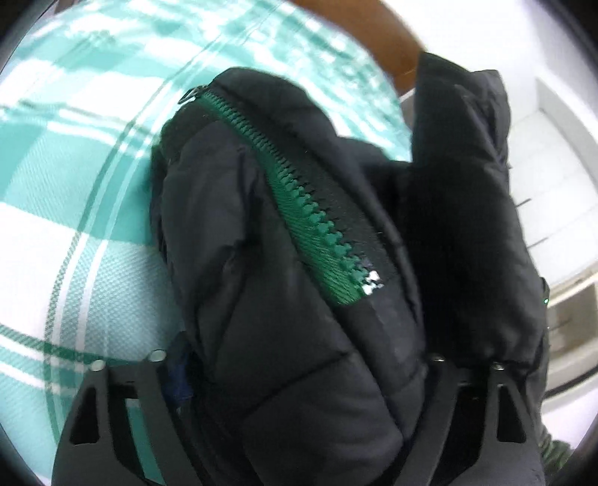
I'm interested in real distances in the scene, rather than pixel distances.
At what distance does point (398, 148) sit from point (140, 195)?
94.9cm

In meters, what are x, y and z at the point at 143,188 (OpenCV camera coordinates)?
(-0.113, -0.043, 0.138)

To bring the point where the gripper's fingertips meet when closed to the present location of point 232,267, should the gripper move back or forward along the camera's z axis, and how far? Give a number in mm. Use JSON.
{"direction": "back", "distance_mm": 58}

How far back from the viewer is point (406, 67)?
121.7cm

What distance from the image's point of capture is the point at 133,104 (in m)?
0.15

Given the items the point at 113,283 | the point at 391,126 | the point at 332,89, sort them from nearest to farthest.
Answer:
the point at 113,283 → the point at 332,89 → the point at 391,126

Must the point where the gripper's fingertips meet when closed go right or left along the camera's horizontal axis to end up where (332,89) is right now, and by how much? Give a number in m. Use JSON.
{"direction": "right", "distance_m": 0.114}

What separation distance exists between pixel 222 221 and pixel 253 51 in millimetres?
517

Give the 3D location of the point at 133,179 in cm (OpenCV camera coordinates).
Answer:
(-12.1, -5.1, 13.4)

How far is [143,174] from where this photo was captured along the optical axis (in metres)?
0.14

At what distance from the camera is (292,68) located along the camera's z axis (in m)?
0.46

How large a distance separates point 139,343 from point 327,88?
0.74 metres

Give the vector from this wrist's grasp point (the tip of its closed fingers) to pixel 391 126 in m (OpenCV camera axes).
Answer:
(0.472, -0.636, 0.832)

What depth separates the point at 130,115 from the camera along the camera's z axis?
14.2 cm

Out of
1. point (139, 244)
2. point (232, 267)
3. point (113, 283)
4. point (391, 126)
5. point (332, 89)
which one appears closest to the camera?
point (232, 267)

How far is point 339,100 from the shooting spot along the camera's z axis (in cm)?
59.0

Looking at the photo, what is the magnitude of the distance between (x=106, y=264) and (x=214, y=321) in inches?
3.87

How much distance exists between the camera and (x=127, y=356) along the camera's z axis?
9.5 centimetres

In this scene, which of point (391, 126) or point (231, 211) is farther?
point (391, 126)

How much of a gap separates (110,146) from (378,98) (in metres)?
1.39

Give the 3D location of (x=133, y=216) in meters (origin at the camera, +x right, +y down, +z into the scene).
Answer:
(-0.112, -0.021, 0.128)

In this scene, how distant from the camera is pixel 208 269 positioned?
7.3cm

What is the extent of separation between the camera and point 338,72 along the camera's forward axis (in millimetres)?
871

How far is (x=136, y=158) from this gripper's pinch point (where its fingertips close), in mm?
164

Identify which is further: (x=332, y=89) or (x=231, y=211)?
(x=332, y=89)

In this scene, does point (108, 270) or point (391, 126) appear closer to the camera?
point (108, 270)

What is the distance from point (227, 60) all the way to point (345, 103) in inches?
17.59
